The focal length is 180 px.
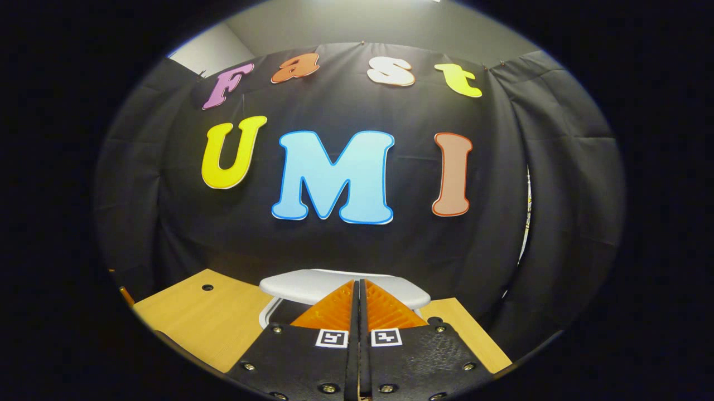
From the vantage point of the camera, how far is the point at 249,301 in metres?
0.450

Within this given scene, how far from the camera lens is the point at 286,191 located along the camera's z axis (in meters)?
0.475

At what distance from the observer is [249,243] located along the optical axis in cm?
50.7

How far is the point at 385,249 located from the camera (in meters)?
0.514

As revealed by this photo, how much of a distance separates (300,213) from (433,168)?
413 millimetres

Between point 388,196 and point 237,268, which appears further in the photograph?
point 237,268

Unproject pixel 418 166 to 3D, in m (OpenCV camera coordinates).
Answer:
(0.170, -0.130, 0.482)

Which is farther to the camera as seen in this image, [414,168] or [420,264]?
[420,264]

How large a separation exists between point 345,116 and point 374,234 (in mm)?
418

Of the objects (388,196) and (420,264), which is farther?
(420,264)

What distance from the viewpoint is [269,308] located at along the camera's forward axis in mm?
176

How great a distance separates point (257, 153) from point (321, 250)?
0.408 m

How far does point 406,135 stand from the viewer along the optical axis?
47.8cm

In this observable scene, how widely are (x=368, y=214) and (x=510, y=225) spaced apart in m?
0.542

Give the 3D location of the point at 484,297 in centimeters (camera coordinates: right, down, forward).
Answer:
(53.6, 44.5, 51.9)

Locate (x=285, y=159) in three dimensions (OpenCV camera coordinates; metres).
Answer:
(-0.216, -0.158, 0.473)

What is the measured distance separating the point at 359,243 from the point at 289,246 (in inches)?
8.60

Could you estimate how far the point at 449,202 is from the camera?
50.4cm

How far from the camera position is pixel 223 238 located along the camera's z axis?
0.507 m

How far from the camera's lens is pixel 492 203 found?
504 mm

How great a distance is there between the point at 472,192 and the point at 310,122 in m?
0.587
